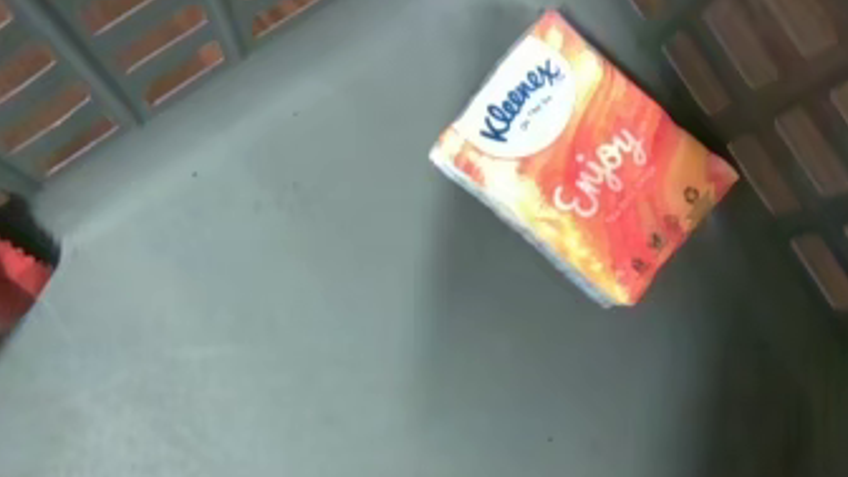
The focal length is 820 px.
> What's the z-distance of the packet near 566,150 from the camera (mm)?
229 millimetres
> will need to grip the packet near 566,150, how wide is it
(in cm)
7.1 centimetres
